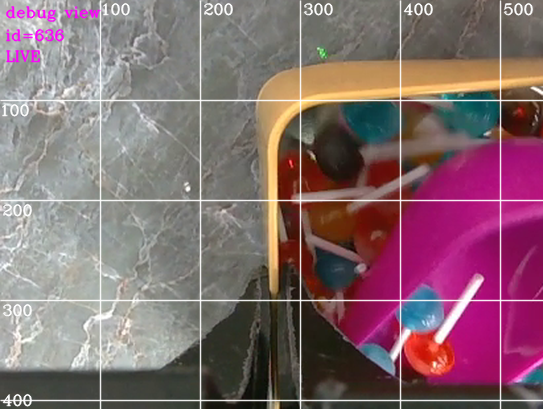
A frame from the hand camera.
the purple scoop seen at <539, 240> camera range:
14 cm
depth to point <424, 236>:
12 cm
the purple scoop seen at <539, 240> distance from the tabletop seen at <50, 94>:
15 cm
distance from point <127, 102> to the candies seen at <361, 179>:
8 cm
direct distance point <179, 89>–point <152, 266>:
6 cm
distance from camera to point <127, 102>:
17 cm
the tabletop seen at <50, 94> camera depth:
16 cm
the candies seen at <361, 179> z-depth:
16 cm
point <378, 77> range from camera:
12 cm
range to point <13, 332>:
19 cm
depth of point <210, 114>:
17 cm
